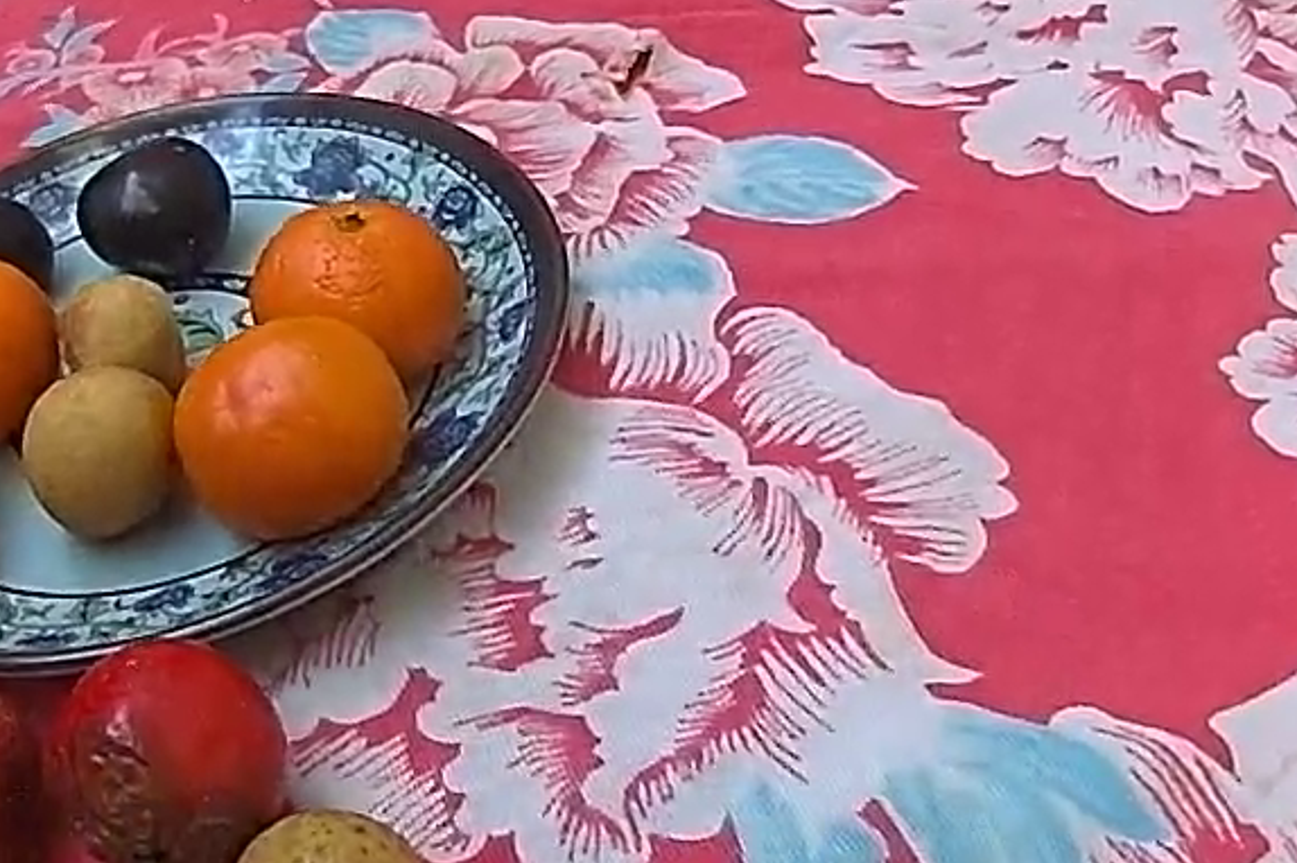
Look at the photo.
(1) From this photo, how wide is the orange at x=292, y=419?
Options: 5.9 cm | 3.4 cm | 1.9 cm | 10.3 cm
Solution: 3.4 cm
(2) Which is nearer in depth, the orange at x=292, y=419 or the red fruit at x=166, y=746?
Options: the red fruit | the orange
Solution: the red fruit
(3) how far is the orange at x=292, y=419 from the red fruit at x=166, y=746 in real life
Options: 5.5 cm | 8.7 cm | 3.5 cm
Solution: 5.5 cm
